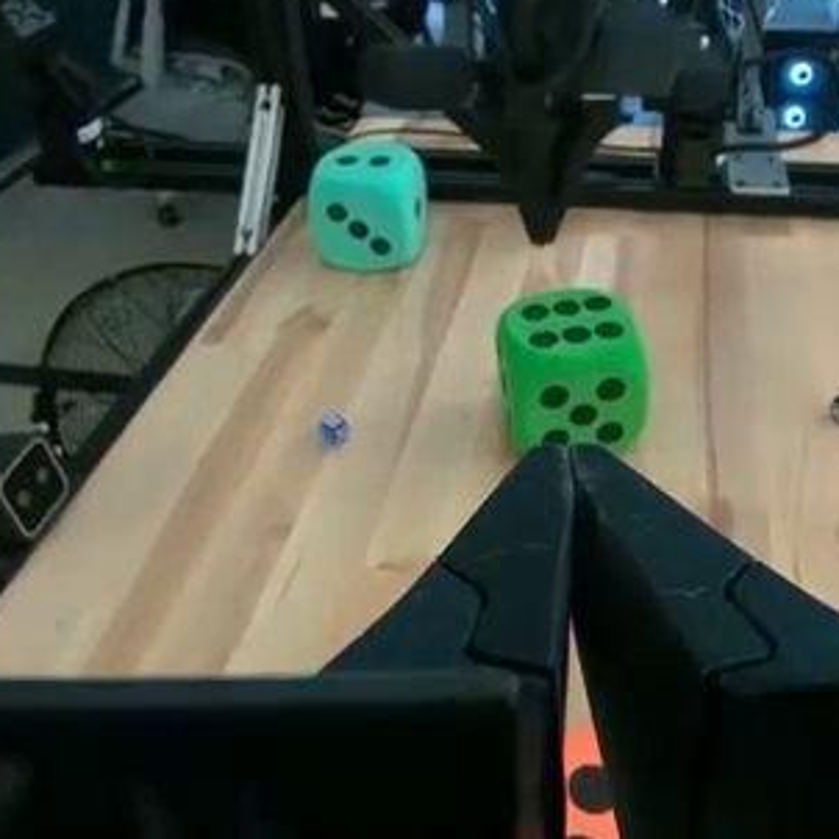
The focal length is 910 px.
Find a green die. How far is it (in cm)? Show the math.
Pixel: (570, 345)
Opposite edges: (501, 370), (648, 370)
Apparent size = 648 - 501 = 147 px
True size ~ 8.3 cm
Distance from the camera = focal length * true size / apparent size = 910 * 8.3 / 147 = 51.4 cm
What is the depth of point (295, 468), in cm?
55.3
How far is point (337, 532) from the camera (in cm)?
50.9
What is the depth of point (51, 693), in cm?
3.5
